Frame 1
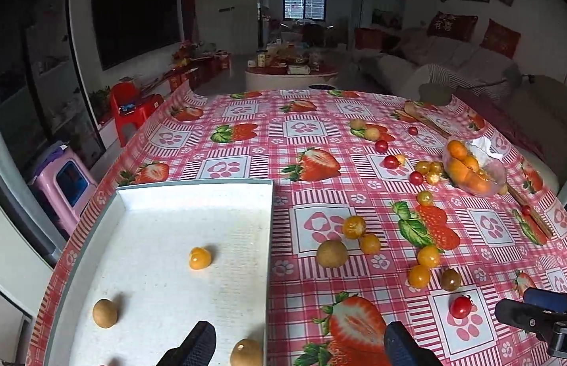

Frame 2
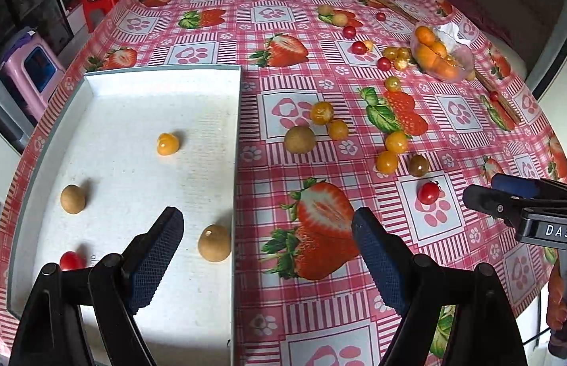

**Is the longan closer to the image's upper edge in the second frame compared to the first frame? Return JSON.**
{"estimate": "yes"}

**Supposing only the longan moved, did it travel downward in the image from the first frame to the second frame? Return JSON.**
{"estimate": "no"}

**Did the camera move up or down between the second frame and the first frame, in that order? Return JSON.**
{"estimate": "up"}

